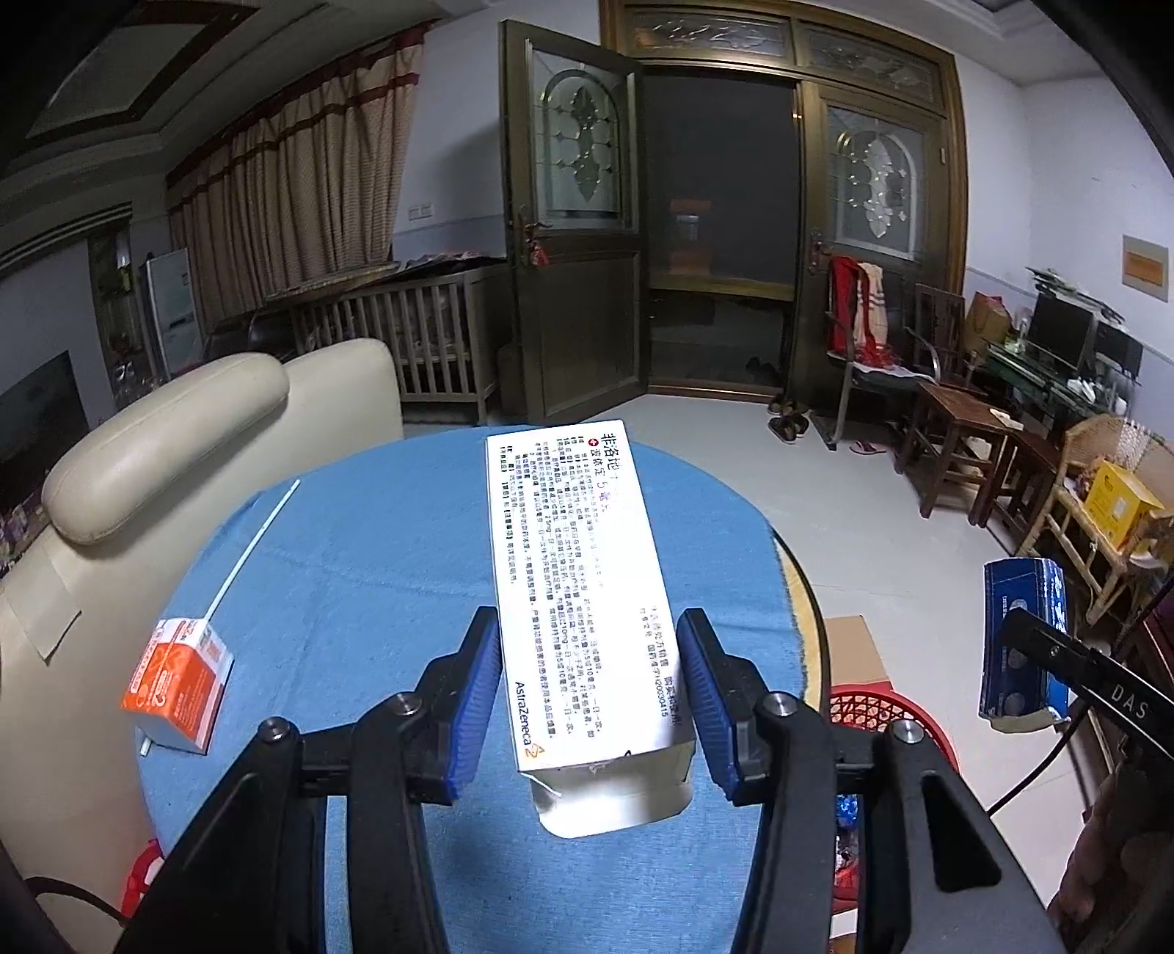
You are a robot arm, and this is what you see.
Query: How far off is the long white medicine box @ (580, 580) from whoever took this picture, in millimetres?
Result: 114 millimetres.
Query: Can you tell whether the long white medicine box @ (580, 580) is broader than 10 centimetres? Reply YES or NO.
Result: NO.
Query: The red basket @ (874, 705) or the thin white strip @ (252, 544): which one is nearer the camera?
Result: The red basket.
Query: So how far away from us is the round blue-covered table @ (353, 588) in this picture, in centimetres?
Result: 47.6 centimetres.
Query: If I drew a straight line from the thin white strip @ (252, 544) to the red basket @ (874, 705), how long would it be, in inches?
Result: 33.4 inches.
